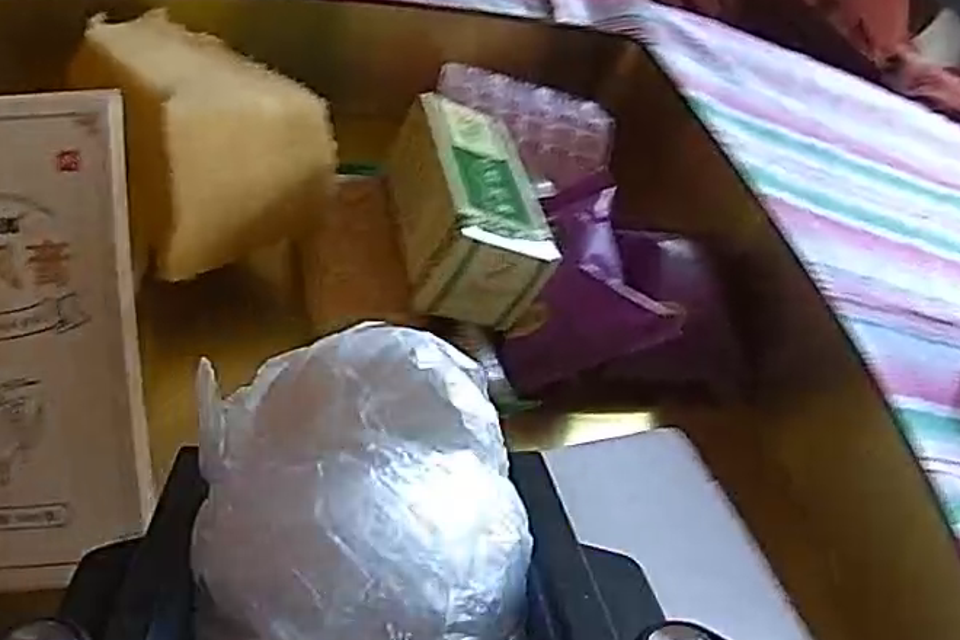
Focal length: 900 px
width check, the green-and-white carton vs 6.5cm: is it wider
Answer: no
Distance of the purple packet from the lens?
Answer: 25.7cm
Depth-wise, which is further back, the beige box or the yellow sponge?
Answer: the yellow sponge
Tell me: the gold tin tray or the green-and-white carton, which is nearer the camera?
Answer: the green-and-white carton
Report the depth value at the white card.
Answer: 21.1cm
